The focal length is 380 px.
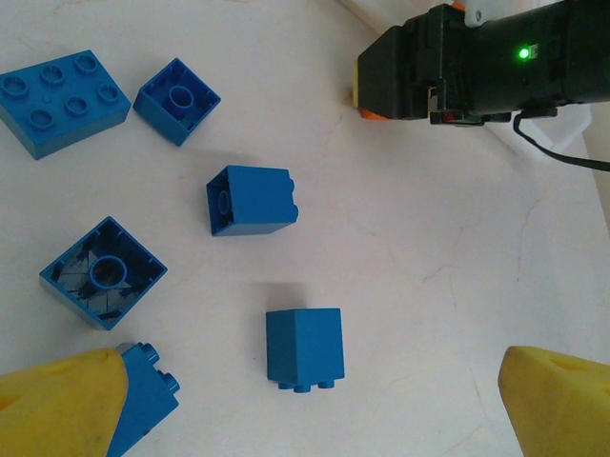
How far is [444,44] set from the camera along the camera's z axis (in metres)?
0.219

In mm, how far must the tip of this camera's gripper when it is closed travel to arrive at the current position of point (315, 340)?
110

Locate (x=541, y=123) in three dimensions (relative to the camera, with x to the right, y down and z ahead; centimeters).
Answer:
(28.4, -12.6, 44.6)

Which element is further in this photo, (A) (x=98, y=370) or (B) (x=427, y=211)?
(B) (x=427, y=211)

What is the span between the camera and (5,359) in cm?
15.1

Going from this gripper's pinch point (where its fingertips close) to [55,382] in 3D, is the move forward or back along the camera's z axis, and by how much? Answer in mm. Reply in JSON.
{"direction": "back", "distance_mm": 20}

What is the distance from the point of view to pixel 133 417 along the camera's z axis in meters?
0.145

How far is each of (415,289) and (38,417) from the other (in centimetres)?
27.1

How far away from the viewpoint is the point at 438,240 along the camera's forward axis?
33.4 centimetres

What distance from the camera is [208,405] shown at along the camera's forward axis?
0.191 m

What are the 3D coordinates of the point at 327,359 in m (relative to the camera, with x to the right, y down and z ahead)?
(0.012, 0.071, 0.202)

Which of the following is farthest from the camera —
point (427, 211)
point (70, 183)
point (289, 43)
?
point (427, 211)

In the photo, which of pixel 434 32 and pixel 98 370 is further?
pixel 434 32

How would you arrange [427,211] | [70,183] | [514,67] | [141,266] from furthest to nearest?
[427,211] > [514,67] > [70,183] > [141,266]

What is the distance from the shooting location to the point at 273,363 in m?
0.210

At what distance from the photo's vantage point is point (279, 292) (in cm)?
23.0

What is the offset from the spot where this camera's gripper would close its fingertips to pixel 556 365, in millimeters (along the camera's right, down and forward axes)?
(51, -6, -16)

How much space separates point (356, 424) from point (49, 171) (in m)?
0.227

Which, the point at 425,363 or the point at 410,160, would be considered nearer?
the point at 425,363

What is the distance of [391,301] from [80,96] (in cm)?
23.3

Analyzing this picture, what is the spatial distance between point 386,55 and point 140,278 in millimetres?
205

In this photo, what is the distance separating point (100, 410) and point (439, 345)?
27.3 centimetres

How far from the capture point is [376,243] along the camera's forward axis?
28.8 cm

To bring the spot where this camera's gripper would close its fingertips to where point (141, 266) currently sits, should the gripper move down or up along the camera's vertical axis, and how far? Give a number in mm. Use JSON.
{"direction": "up", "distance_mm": 19}

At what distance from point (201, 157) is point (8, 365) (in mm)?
134

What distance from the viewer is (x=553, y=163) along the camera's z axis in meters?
0.527

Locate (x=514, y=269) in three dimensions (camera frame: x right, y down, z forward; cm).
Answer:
(22.3, 4.5, 39.7)
